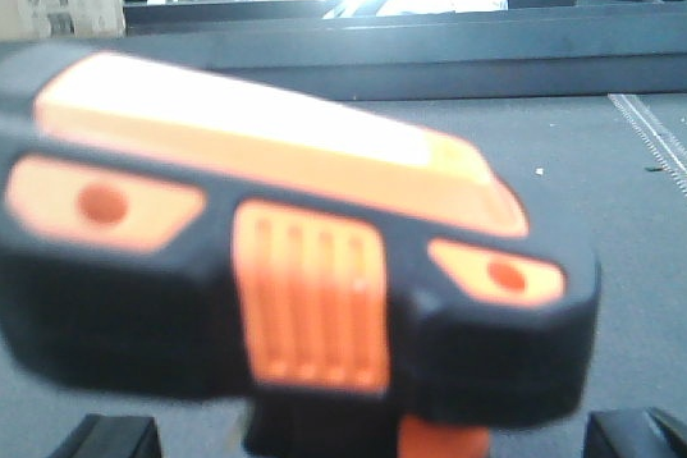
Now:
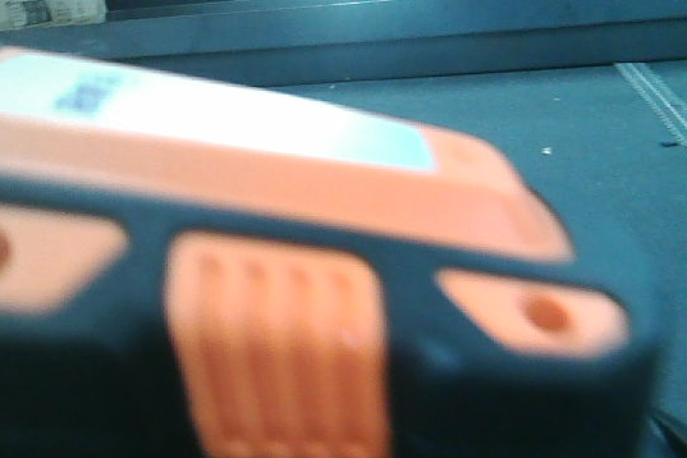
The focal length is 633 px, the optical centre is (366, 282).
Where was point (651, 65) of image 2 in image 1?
[642, 97]
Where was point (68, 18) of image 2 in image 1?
[90, 31]
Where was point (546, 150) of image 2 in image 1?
[539, 170]
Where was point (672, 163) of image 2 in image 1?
[655, 186]
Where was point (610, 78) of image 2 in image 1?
[603, 107]
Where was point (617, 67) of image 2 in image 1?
[610, 97]
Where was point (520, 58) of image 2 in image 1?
[518, 85]
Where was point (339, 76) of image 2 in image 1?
[347, 95]
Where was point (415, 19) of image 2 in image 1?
[420, 45]
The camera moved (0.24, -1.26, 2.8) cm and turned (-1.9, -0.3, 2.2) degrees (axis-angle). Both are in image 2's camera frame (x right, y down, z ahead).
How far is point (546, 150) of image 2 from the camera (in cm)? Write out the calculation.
In image 1: (539, 170)
Lens distortion: small
Without the rotation = (539, 170) rotated by (1.9, 0.3, -2.2) degrees = (539, 141)
Shift in y = 141 - 150 = -9 px, too small to triangulate
Estimated depth: about 49.2 cm
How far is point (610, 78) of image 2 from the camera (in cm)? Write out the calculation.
In image 1: (603, 107)
Lens distortion: small
Without the rotation = (603, 107) rotated by (1.9, 0.3, -2.2) degrees = (602, 75)
Shift in x = 602 - 610 = -8 px, too small to triangulate
Estimated depth: about 61.7 cm
